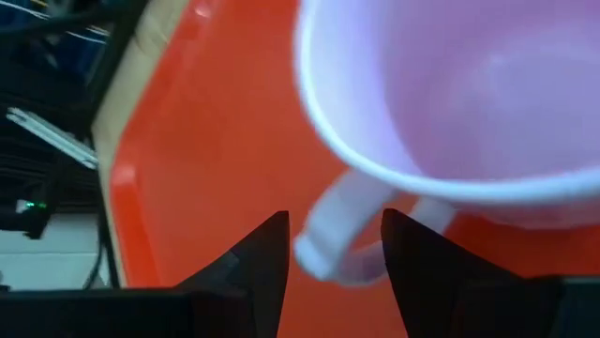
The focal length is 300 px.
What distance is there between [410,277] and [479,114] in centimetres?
9.0

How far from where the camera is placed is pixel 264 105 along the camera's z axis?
0.767ft

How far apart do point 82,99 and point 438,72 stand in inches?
25.40

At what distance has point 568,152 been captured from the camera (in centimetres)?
11.2

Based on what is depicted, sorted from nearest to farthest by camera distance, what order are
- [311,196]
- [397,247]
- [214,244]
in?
[397,247], [311,196], [214,244]

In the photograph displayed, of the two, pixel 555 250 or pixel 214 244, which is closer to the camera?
pixel 555 250

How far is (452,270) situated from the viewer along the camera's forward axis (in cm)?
6.3

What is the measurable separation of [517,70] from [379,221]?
0.293ft

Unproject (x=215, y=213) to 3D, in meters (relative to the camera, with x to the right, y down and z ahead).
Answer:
(-0.074, 0.037, 0.246)

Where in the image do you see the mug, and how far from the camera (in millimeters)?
[450,94], 142 millimeters

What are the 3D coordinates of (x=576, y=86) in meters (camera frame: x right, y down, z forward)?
(0.103, -0.031, 0.115)

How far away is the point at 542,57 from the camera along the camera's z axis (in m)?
0.123

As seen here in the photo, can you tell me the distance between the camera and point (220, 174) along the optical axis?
9.91 inches

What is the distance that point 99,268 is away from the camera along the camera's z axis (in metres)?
0.356

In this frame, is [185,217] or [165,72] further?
[165,72]

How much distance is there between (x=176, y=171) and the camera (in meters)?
0.302

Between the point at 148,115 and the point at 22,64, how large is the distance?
1.136 feet

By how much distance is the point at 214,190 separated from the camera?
0.254 meters
